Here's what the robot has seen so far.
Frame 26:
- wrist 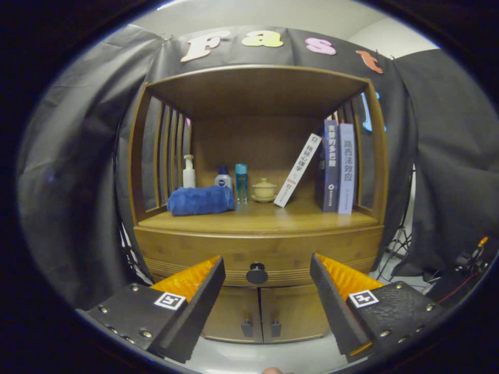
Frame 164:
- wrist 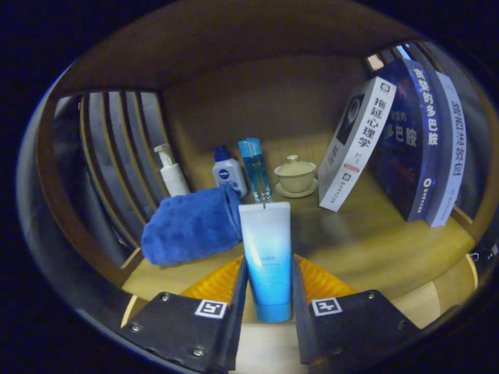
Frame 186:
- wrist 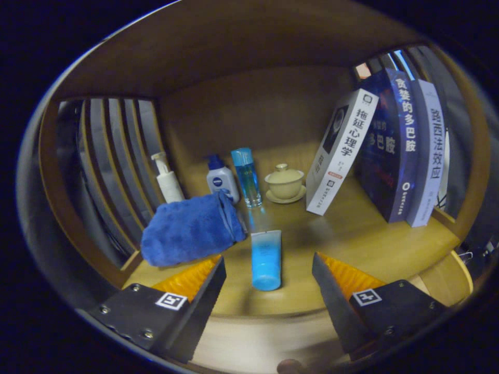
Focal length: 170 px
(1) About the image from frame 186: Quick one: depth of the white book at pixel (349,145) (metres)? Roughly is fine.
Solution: 0.21 meters
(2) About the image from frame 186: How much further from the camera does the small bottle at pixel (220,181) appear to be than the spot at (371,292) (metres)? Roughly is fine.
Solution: 0.32 meters
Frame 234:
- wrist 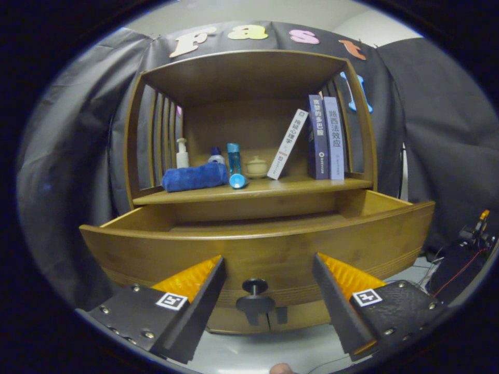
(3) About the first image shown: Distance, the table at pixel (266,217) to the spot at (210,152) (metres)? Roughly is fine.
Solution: 0.40 meters
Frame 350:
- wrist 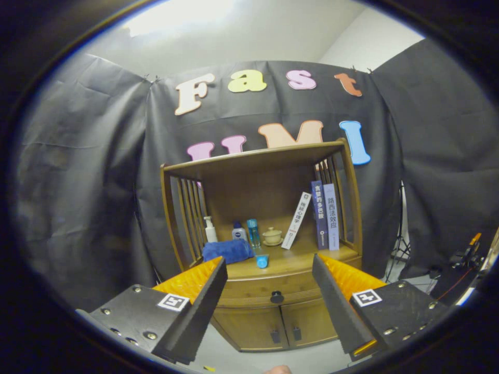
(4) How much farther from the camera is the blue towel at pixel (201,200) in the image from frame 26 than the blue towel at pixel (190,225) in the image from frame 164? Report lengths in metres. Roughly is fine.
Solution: 0.19 meters
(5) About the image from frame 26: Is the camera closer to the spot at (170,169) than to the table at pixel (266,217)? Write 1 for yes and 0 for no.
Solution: 0
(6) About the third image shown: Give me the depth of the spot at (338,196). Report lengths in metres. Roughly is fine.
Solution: 0.33 meters
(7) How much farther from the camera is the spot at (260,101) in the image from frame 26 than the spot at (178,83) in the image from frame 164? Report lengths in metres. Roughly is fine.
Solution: 0.15 meters
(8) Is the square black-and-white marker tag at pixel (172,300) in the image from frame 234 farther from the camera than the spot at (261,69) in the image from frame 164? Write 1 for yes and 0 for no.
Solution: 0
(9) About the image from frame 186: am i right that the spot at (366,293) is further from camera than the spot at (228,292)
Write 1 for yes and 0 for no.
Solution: 0
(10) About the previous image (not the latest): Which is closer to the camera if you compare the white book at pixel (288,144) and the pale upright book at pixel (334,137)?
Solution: the pale upright book
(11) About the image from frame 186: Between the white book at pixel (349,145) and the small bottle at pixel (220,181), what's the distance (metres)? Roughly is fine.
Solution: 0.27 meters
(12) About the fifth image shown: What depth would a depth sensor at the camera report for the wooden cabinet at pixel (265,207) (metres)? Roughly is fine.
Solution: 0.78 meters
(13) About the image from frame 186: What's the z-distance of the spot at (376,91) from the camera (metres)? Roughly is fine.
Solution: 0.15 meters
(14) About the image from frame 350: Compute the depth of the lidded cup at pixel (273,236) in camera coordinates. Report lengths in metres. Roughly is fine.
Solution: 0.66 meters
